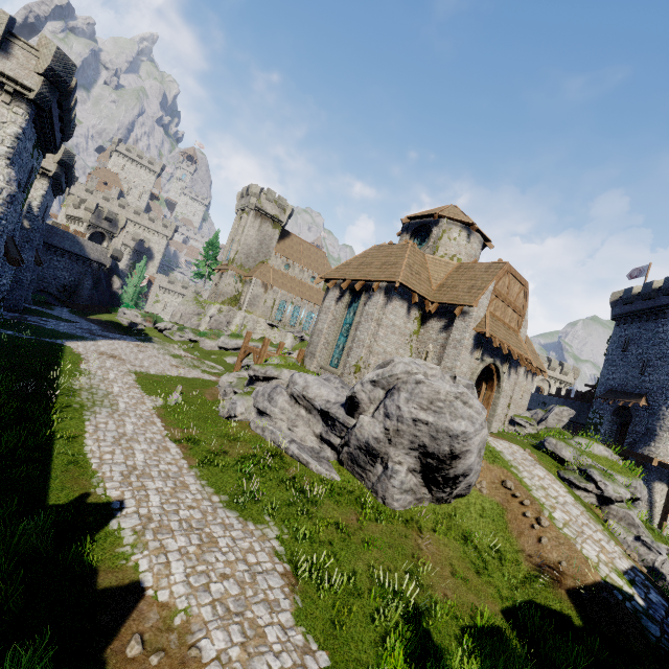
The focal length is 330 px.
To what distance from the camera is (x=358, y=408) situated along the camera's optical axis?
13.8 m

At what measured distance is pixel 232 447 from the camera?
14.5 m

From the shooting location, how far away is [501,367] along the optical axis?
18.9 metres

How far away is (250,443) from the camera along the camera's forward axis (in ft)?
49.9

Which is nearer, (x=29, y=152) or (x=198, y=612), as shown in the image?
(x=198, y=612)

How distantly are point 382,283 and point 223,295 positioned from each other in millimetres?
41682

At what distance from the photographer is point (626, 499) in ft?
50.0

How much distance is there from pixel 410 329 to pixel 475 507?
9.14 meters

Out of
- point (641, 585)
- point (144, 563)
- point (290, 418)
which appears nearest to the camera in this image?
point (144, 563)

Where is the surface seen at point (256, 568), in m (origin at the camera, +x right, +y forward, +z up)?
(-1.90, 8.18, -5.71)

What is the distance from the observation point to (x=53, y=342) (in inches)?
968

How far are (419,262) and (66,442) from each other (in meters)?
18.0

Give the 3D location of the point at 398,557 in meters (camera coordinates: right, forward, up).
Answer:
(1.97, 10.26, -6.84)

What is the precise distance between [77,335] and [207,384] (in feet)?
47.4

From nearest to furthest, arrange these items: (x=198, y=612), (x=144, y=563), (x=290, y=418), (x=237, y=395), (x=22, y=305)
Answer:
1. (x=198, y=612)
2. (x=144, y=563)
3. (x=290, y=418)
4. (x=237, y=395)
5. (x=22, y=305)

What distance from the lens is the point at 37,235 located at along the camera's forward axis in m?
34.5

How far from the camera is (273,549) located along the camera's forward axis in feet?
29.9

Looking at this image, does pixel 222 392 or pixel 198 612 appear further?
pixel 222 392

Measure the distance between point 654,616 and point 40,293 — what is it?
6510 centimetres

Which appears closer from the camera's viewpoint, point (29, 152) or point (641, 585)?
point (641, 585)

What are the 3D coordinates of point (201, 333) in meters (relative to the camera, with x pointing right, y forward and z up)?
(-17.98, 45.12, 0.07)

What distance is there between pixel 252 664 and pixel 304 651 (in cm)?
116

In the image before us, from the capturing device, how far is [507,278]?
725 inches
